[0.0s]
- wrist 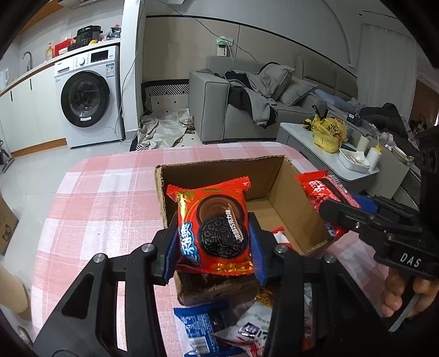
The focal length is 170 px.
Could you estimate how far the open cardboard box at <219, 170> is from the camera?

30.8 cm.

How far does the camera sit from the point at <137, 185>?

40.1 cm.

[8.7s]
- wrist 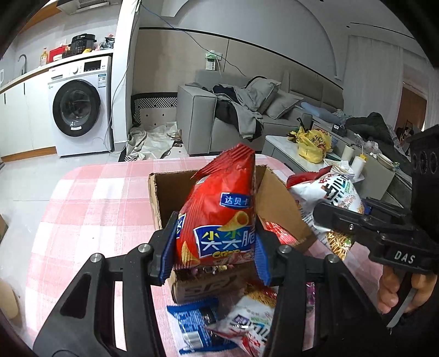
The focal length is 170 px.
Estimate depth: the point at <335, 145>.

159.4 cm.

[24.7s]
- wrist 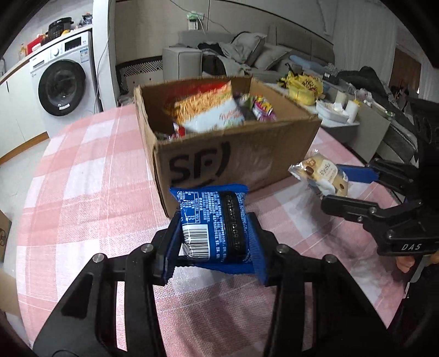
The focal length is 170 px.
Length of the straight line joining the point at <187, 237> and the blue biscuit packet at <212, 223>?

1.9 cm.

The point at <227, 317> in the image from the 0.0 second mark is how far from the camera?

19.2 cm.

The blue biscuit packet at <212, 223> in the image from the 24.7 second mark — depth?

10.8 cm.

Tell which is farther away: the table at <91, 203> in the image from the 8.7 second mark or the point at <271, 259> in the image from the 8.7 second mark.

The table at <91, 203> in the image from the 8.7 second mark.

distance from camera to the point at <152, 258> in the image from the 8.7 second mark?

7.3 cm.

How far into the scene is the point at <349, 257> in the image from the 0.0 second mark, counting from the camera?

27.5 cm.

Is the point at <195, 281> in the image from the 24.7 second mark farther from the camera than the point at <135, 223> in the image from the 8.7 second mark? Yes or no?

No.

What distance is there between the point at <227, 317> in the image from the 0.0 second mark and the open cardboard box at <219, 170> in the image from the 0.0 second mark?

25.6 cm.

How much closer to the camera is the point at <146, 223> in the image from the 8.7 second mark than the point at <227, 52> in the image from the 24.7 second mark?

146.8 cm.

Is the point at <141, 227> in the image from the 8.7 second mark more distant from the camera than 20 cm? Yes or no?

Yes.

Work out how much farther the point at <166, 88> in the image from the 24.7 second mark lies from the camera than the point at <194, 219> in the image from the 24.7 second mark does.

17.1 cm.

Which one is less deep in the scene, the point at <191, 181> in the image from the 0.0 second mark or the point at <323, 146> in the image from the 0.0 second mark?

The point at <191, 181> in the image from the 0.0 second mark.

